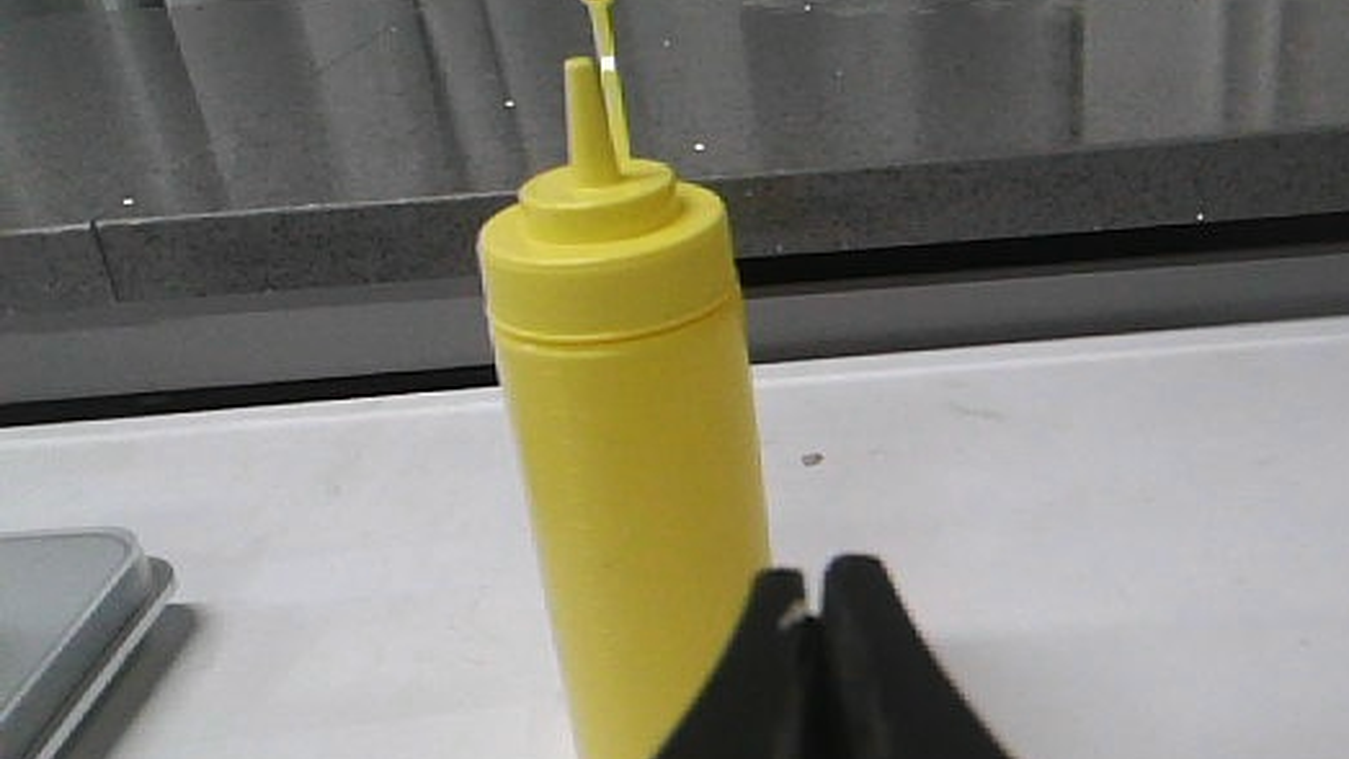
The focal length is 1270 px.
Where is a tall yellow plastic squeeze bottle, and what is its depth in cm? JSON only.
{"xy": [615, 308], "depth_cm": 29.1}
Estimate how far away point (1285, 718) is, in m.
0.364
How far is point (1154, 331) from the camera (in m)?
0.610
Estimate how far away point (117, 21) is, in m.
1.059
